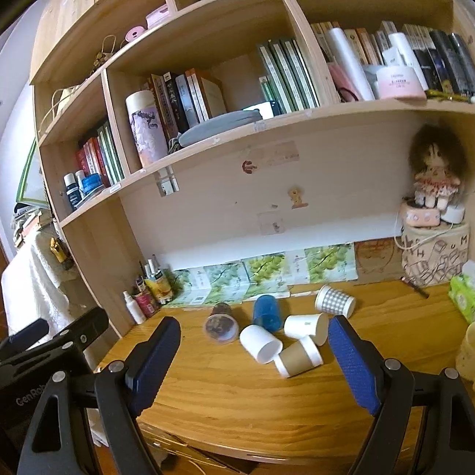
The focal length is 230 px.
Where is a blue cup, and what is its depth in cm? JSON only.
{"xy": [266, 312], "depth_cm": 55.1}
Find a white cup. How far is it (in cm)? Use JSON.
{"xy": [258, 342], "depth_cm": 47.0}
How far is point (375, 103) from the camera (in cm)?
23.6
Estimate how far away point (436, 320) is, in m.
0.39
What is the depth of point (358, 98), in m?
0.26
